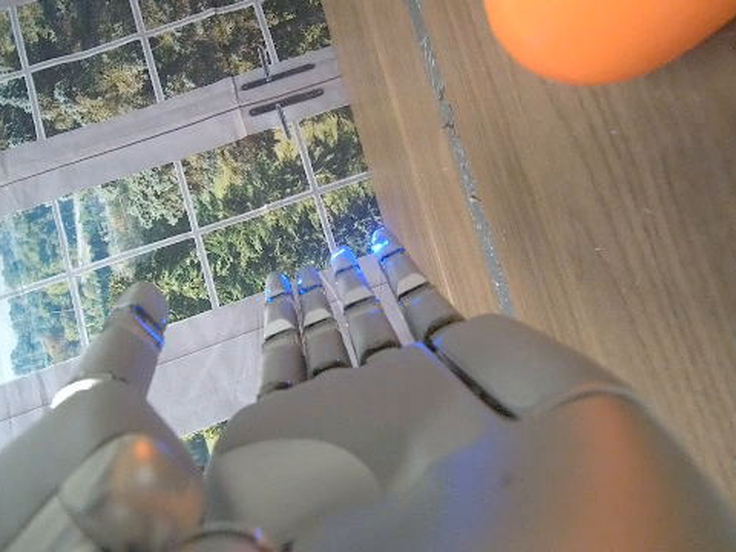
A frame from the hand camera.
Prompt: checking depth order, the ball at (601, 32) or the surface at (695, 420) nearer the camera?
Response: ball at (601, 32)

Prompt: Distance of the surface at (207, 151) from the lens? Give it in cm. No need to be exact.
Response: 52

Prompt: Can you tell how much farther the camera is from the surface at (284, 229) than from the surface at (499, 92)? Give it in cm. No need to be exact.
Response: 29

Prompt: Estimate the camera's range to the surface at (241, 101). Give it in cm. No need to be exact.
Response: 54

